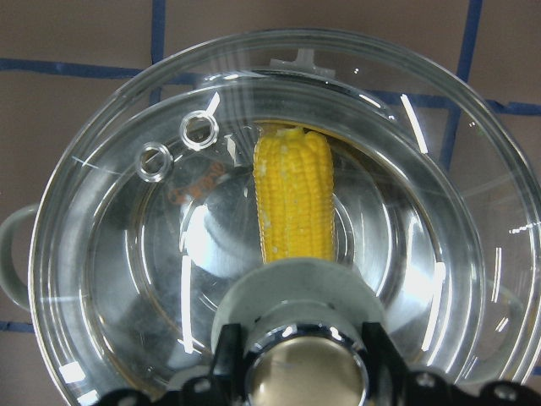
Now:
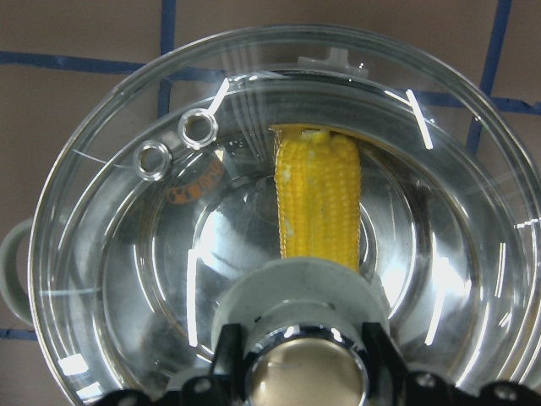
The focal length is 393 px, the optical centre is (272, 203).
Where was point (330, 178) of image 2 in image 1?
[302, 171]
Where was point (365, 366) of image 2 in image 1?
on the gripper
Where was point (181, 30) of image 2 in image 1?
[169, 37]
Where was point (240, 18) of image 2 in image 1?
[225, 25]
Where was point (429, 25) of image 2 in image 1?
[404, 30]
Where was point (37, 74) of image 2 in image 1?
[37, 80]
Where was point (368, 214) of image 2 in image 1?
[346, 209]
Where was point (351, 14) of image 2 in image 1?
[329, 21]
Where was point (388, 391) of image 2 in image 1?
on the gripper
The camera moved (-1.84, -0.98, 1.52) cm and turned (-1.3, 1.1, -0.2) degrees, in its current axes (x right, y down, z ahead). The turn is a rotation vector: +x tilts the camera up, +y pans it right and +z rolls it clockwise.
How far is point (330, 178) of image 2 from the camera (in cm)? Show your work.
In image 1: (302, 171)
Lens distortion: small
Corrected for the turn = (302, 171) rotated by (1.3, -1.1, 0.2) degrees = (295, 162)
Parallax in x = 295 − 330 = -35 px
Pixels from centre = 295 − 272 = 23 px
Depth = (focal length × move right − pixels from centre × move ahead) / parallax = (393 × (-1.84) − 23 × 1.52) / (-35) = (-723.12 − 34.96) / (-35) = -758.08 / (-35) = 21.7 cm
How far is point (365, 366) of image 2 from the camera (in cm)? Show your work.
In image 1: it moves with the camera, so can't triangulate
Estimated depth ≈ 13.4 cm
